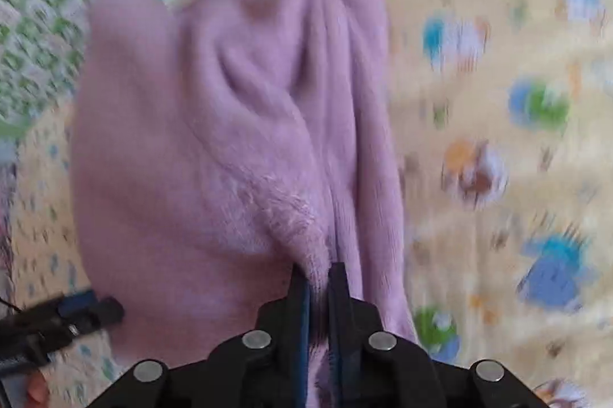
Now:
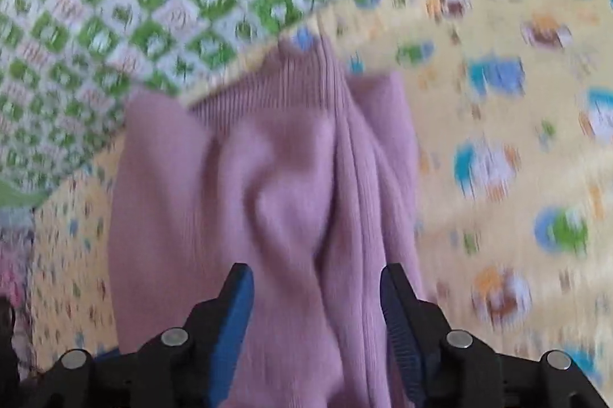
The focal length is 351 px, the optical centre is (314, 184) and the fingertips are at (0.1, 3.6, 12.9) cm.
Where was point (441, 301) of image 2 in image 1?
[408, 177]
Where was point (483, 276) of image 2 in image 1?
[454, 149]
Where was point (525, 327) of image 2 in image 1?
[501, 209]
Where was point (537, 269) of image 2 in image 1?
[512, 144]
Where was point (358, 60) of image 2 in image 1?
out of view
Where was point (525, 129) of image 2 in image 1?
[498, 8]
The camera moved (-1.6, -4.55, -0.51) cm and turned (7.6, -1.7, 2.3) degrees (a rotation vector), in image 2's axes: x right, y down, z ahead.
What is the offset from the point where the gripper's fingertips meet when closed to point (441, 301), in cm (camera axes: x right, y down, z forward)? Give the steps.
Same point in image 1: (408, 177)
Lens distortion: too large to triangulate
Depth ≈ 17.1 cm
Right of the camera ≈ 6.7 cm
Down from the camera ≈ 6.3 cm
From the fingertips = (right, down, depth) - fingertips = (6.7, 6.3, 17.1) - (0.1, 3.6, 12.9) = (6.6, 2.7, 4.2) cm
Would the fingertips close on that exact spot? no
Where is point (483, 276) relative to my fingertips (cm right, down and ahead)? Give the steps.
Same point in image 1: (454, 149)
Lens distortion: too large to triangulate
Depth ≈ 16.0 cm
Right of the camera ≈ 8.6 cm
Down from the camera ≈ 4.7 cm
From the fingertips = (right, down, depth) - fingertips = (8.6, 4.7, 16.0) - (0.1, 3.6, 12.9) = (8.5, 1.1, 3.1) cm
Would the fingertips close on that exact spot? no
